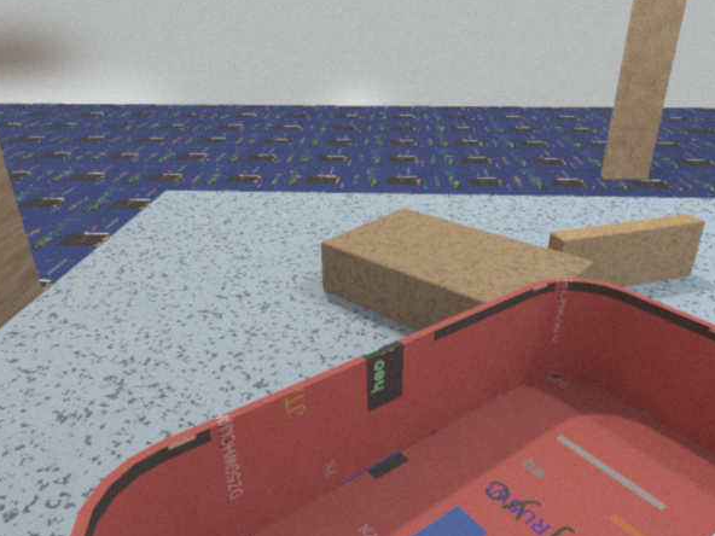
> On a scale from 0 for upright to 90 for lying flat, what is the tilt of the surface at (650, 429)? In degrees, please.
90°.
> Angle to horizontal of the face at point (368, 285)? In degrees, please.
90°.
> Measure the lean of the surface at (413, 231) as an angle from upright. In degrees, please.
90°.
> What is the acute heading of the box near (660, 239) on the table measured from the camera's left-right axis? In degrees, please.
16°.
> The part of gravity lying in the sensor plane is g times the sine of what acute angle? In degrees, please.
64°.
